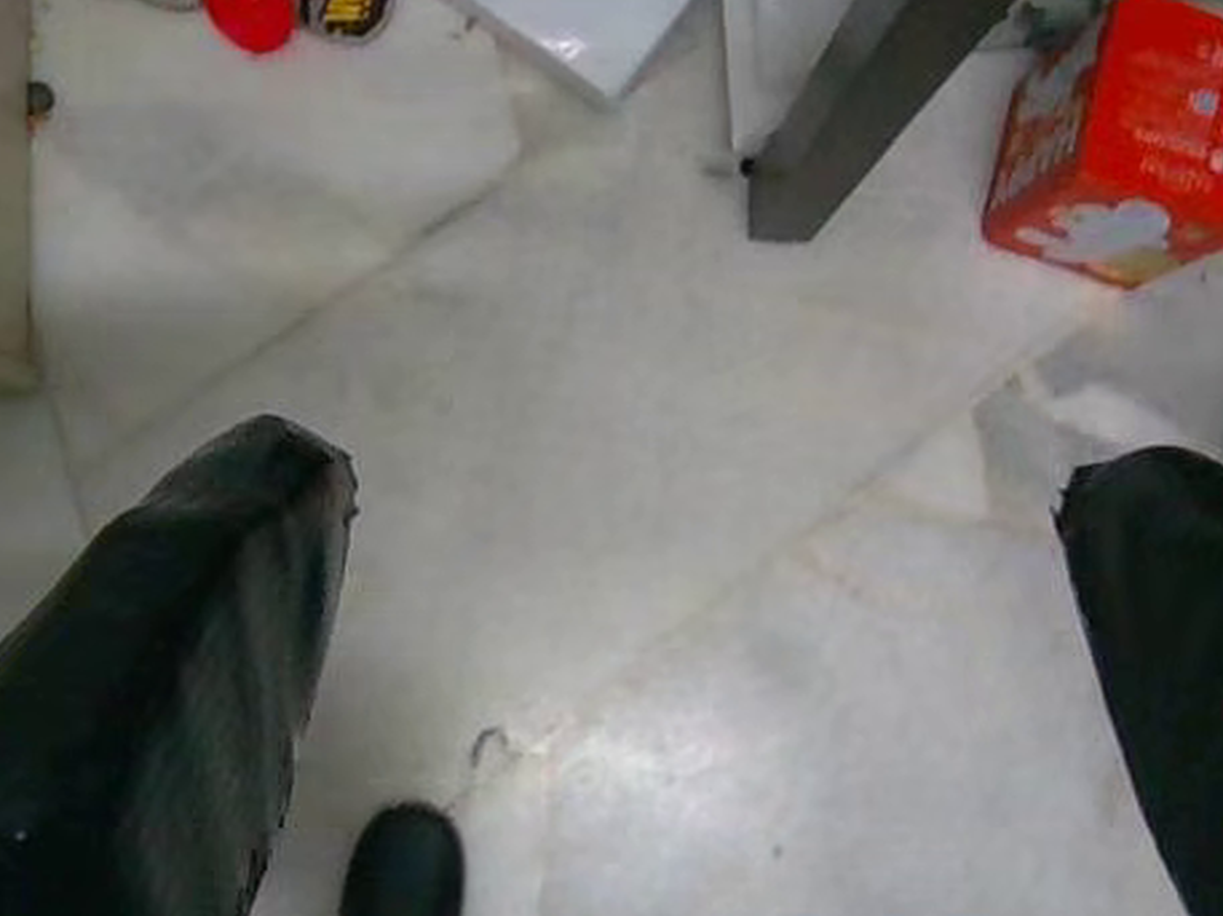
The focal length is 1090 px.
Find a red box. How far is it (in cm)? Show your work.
Pixel: (1146, 140)
Opposite edges: (1104, 281), (1194, 6)
Apparent span = √((1194 − 1104)² + (281 − 6)²) = 289 px
Actual span ≈ 17.0 cm
Distance from the camera = focal length × actual span ÷ apparent span = 1090 × 17.0 ÷ 289 = 64.1 cm
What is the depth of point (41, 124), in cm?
63.8
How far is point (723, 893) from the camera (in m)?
0.636
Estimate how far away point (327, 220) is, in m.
0.658
